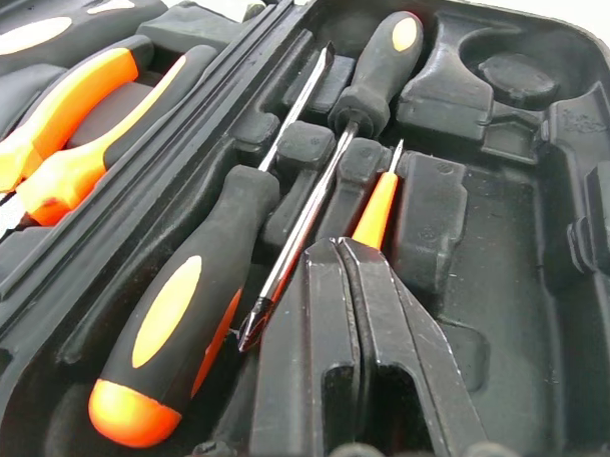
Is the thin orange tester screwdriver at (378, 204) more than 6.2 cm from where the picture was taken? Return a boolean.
True
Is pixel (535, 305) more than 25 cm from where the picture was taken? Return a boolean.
False
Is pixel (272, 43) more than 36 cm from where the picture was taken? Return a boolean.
False
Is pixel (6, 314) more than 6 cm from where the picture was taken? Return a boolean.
True
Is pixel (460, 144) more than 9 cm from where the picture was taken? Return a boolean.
True
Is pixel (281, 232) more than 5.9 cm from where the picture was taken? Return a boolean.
True
